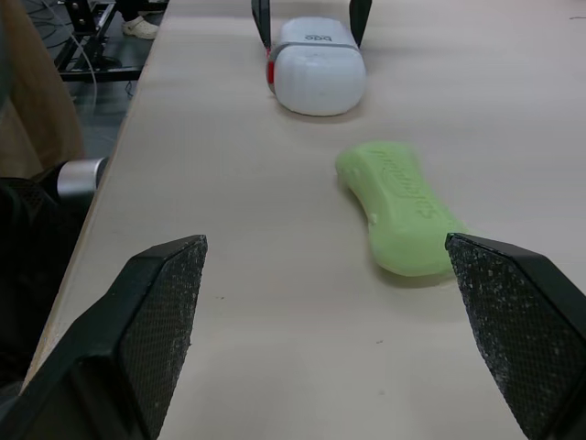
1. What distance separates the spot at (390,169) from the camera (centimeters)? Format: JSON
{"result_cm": 19.0}
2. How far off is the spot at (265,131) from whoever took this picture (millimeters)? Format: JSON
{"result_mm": 251}
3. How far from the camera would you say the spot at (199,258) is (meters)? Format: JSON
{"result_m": 0.098}
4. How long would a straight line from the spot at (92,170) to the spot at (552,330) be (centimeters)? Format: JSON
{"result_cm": 38.4}
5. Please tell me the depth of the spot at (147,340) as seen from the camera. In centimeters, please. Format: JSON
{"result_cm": 6.5}
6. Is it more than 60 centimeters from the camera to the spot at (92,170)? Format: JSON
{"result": false}
